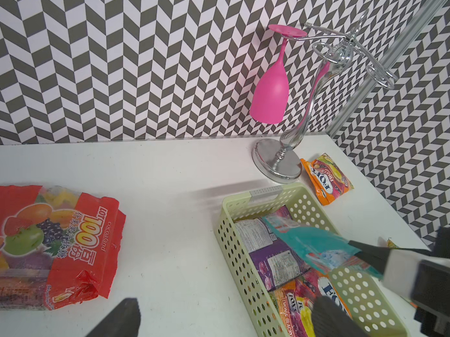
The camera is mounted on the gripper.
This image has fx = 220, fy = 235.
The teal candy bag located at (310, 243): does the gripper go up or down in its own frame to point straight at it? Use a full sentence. In the tool frame, pointing straight at the teal candy bag located at (310, 243) requires the gripper to move down.
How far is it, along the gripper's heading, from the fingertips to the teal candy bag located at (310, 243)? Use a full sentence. Along the tool axis, the teal candy bag located at (310, 243) sits beyond the tool tip by 16.0cm.
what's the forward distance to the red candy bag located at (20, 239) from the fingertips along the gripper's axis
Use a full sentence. Counting only the direction the gripper points, the red candy bag located at (20, 239) is ahead of the jaw tips by 14.3cm.
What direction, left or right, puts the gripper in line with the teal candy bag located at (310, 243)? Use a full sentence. Relative to the gripper, the teal candy bag located at (310, 243) is on the right.
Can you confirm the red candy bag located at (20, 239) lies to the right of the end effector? No
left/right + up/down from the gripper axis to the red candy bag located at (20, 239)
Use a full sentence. To center the red candy bag located at (20, 239) on the tool axis, the gripper moves 23.7cm left and 9.7cm down.
